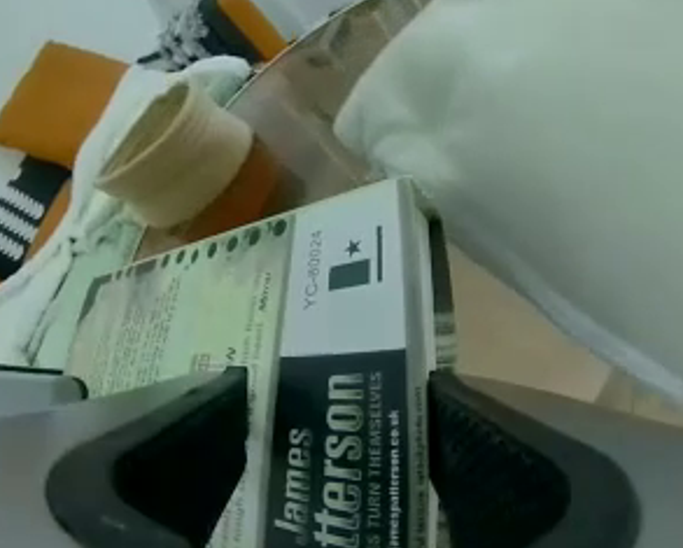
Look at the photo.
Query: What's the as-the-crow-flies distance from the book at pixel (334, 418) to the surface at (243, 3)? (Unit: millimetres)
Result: 921 mm.
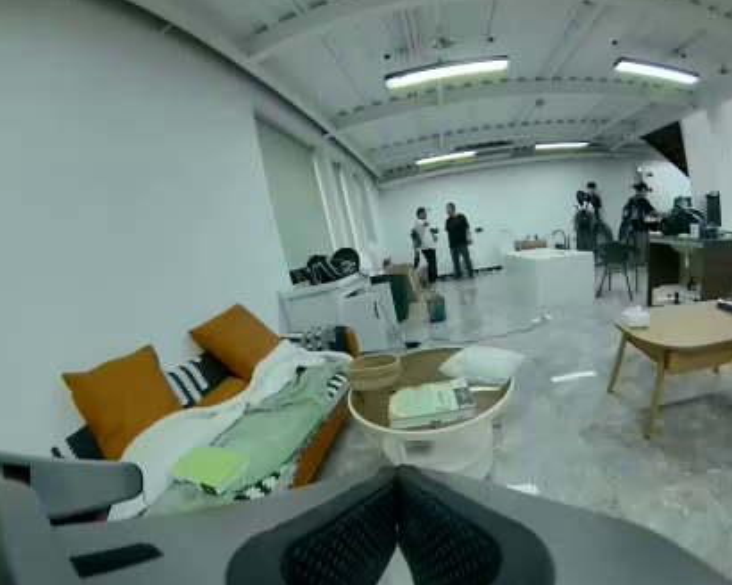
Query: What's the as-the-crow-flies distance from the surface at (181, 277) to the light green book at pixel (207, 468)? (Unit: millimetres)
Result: 1006 mm.
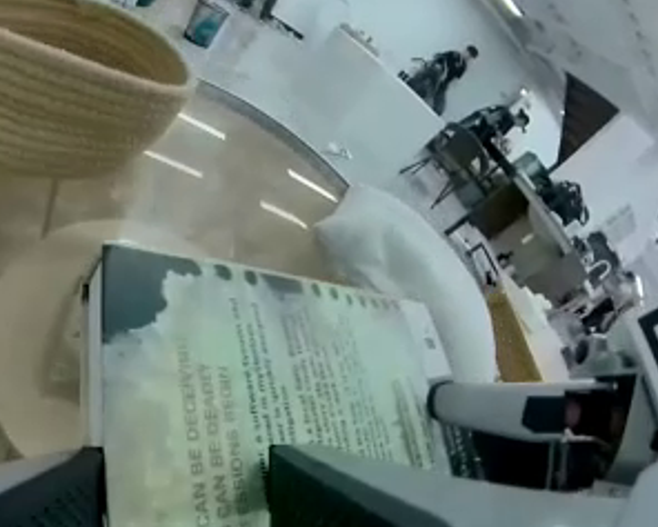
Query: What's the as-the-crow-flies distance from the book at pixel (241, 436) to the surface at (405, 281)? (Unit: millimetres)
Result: 228 mm.
